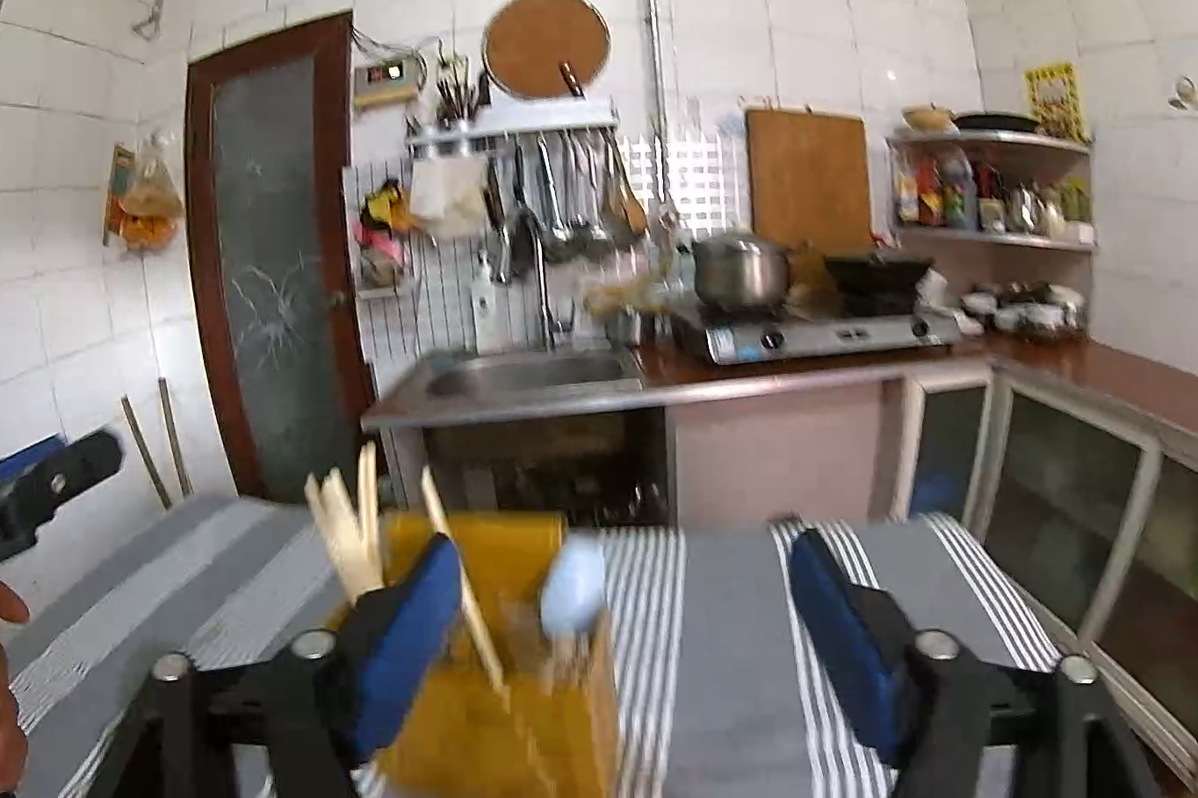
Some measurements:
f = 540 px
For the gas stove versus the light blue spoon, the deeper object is the gas stove.
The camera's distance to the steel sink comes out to 125.4 cm.
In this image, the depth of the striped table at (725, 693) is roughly 33.1 cm.
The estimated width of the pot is 22.0 cm.
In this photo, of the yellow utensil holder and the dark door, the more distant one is the dark door.
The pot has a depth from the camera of 119.0 cm.
